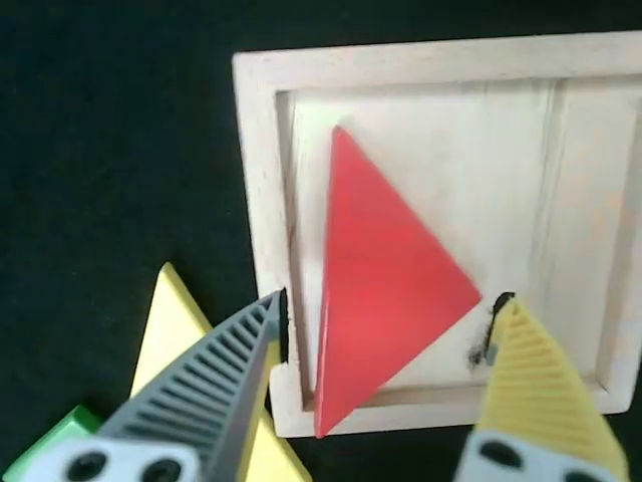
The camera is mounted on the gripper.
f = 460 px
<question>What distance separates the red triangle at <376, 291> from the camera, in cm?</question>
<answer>around 13.1 cm</answer>
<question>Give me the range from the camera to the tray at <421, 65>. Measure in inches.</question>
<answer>around 4.7 in</answer>
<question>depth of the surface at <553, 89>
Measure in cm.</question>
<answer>around 12.2 cm</answer>
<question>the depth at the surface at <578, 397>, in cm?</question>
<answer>around 8.7 cm</answer>
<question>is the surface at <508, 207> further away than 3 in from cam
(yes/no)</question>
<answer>yes</answer>
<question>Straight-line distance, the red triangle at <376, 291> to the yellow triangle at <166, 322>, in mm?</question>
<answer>around 63 mm</answer>
